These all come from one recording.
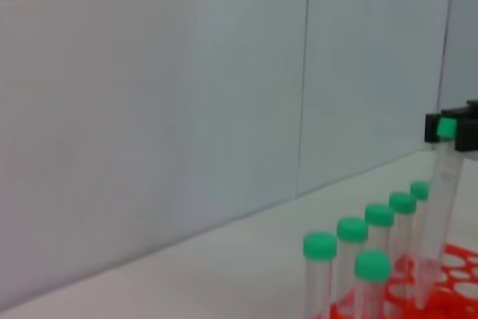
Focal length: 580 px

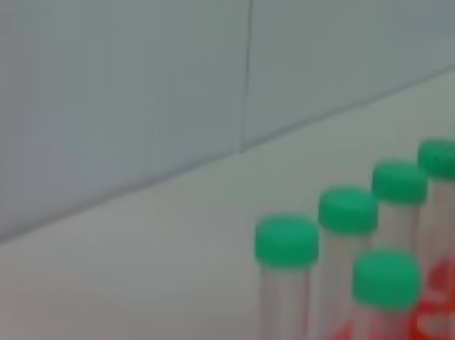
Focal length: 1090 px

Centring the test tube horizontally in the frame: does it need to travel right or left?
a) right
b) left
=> b
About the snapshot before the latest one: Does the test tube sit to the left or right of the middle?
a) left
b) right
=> b
